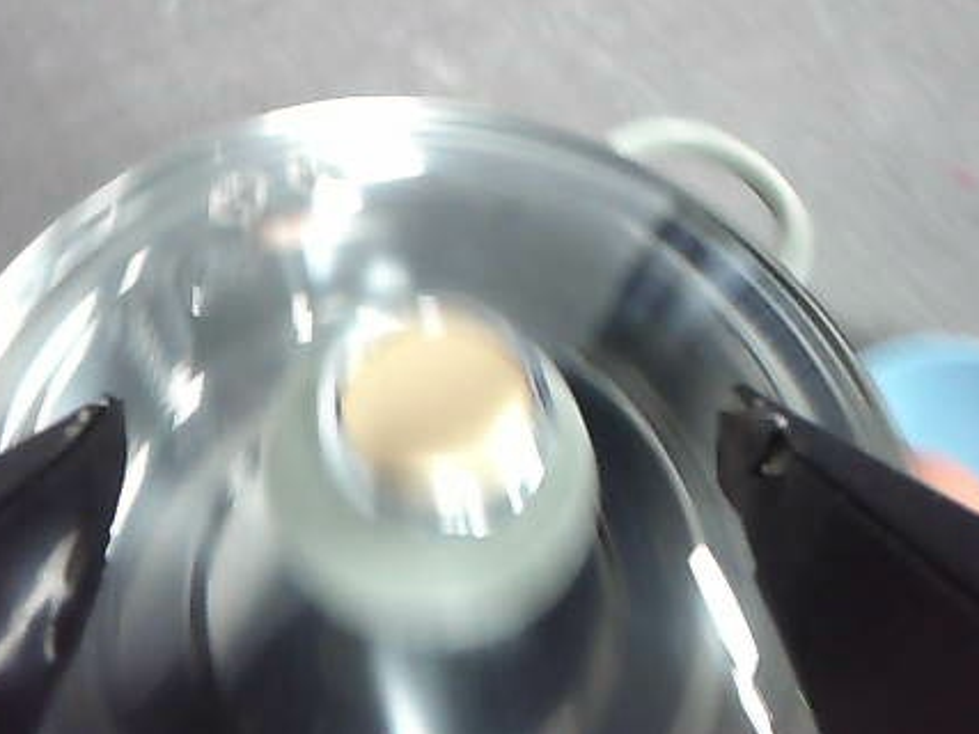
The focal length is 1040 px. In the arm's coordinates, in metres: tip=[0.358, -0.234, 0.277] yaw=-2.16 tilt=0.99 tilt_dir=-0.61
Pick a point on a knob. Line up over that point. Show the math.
Knob: pixel (434, 455)
Spot straight below the gripper: (415, 620)
Gap right in the image ~ 0.002 m
Gap up in the image ~ 0.023 m
Image right, in the arm's axes = (cos(yaw), sin(yaw)) = (cos(-2.16), sin(-2.16)) = (-0.556, -0.831)
Image up, in the arm's axes = (-sin(yaw), cos(yaw)) = (0.831, -0.556)
Move = gap right * image right + gap up * image up = 0.002 * (-0.556, -0.831) + 0.023 * (0.831, -0.556) = (0.018, -0.014) m
Goal = tip + move = (0.358, -0.234) + (0.018, -0.014) = (0.376, -0.248) m
Length of the move = sqrt(0.018**2 + (-0.014)**2) = 0.023 m
Already lined up (within 0.02 m)? 0.023 >= 0.02, so no
